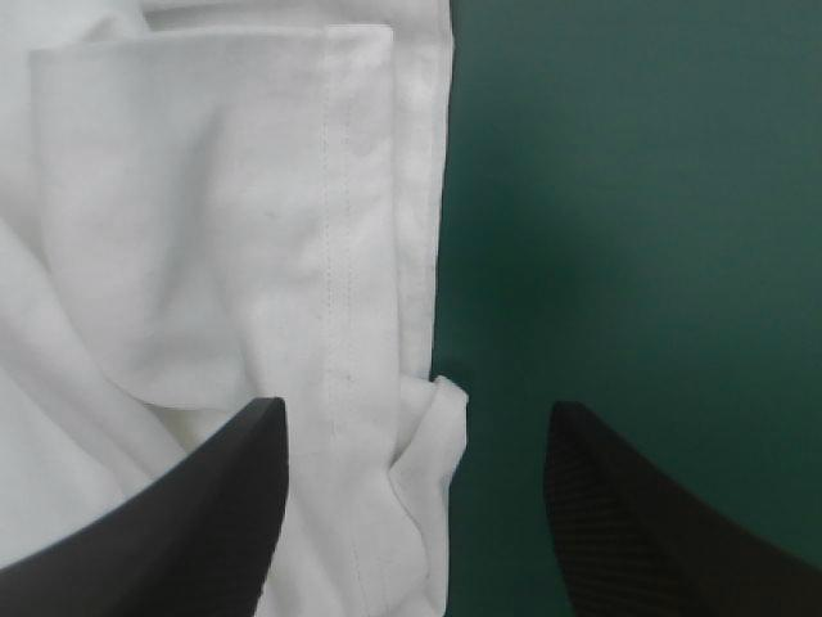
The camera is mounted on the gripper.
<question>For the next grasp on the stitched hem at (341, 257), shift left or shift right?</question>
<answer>left</answer>
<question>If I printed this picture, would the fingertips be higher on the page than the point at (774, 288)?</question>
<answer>no</answer>
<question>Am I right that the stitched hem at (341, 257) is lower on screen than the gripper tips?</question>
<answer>no</answer>
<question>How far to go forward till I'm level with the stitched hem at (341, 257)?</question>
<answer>approximately 0.078 metres</answer>
